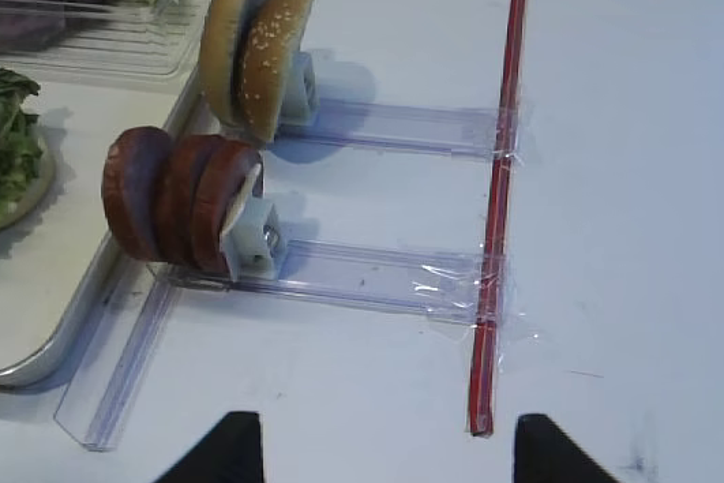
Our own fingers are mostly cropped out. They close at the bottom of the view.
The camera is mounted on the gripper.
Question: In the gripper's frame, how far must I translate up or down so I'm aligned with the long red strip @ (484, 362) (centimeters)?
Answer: The up/down offset of the long red strip @ (484, 362) from the tool axis, in the gripper's frame, is 7.8 cm down.

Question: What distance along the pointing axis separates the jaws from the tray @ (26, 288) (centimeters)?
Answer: Ignoring sideways offset, the tray @ (26, 288) is ahead of the fingertips along the approach axis by 22.2 cm.

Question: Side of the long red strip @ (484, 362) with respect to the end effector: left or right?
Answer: In the photo, the long red strip @ (484, 362) is found to the right of the gripper.

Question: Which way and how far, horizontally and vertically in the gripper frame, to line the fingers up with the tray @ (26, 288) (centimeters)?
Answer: Aligning the claw with the tray @ (26, 288) in gripper coordinates takes 18.5 cm left and 5.6 cm down.

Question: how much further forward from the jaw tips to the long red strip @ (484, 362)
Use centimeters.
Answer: Along the gripper's pointing direction, the long red strip @ (484, 362) lies ahead of the fingertips by 18.1 cm.

